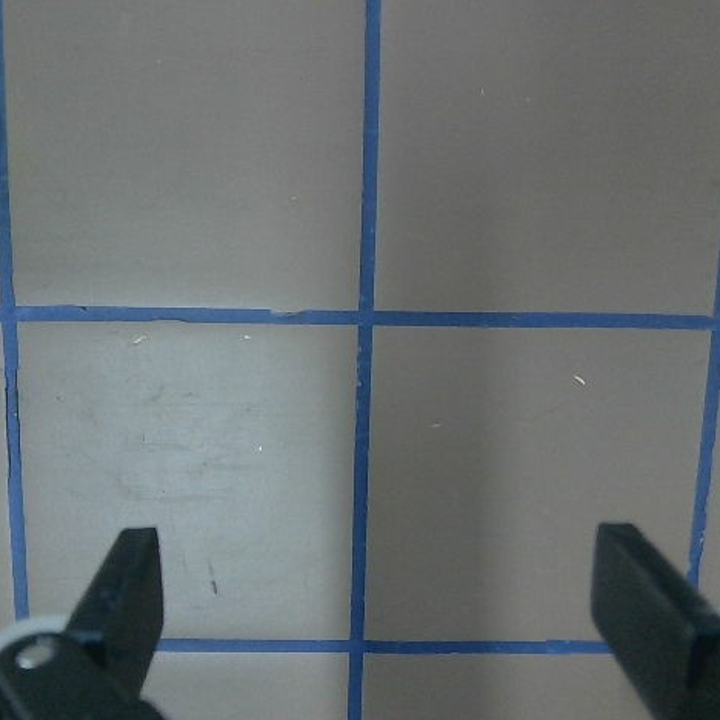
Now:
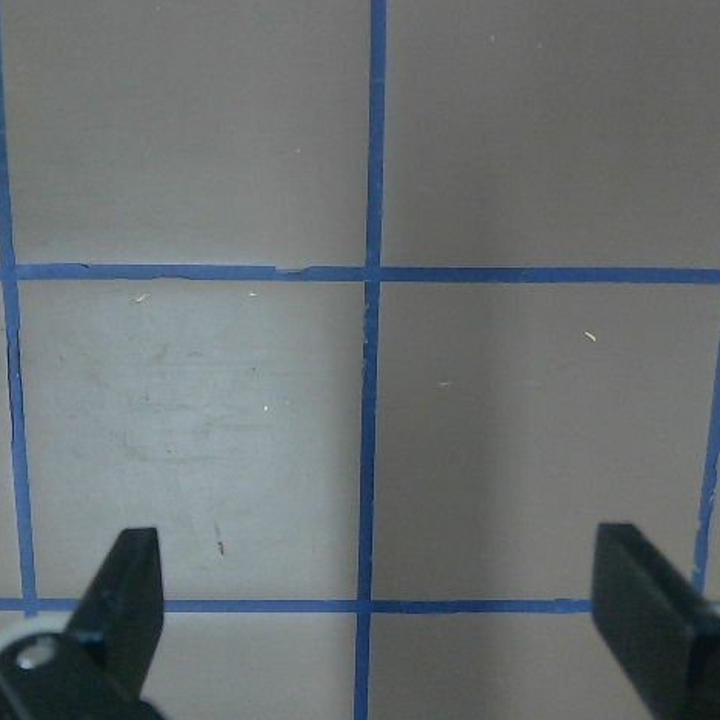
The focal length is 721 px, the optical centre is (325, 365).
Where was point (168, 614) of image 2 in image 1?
[161, 651]
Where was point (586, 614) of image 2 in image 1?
[580, 653]
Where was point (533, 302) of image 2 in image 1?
[523, 346]
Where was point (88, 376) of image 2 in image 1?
[85, 416]
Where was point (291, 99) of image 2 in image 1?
[287, 148]
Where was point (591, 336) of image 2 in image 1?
[581, 379]
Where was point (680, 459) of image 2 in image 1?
[670, 500]
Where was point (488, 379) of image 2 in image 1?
[479, 421]
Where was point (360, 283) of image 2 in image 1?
[354, 327]
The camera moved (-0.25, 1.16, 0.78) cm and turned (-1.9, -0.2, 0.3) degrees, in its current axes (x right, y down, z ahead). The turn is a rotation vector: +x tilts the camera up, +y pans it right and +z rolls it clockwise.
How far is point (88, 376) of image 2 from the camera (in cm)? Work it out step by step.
In image 1: (85, 416)
Lens distortion: small
With the camera's turn undone = (85, 416) rotated by (1.9, 0.2, -0.3) degrees = (88, 393)
Parallax in y = 393 − 376 = 17 px
Pixels from centre = 393 − 365 = 28 px
Depth = (focal length × move down − pixels from centre × move ahead) / parallax = (721 × 1.16 − 28 × 0.78) / 17 = (836.36 − 21.84) / 17 = 814.52 / 17 = 47.9 cm
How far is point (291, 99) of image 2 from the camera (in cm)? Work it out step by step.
In image 1: (287, 148)
Lens distortion: small
With the camera's turn undone = (287, 148) rotated by (1.9, 0.2, -0.3) degrees = (288, 122)
Parallax in y = 122 − 99 = 23 px
Pixels from centre = 122 − 365 = -243 px
Depth = (focal length × move down − pixels from centre × move ahead) / parallax = (721 × 1.16 − (-243) × 0.78) / 23 = (836.36 − (-189.54)) / 23 = 1025.9 / 23 = 44.6 cm
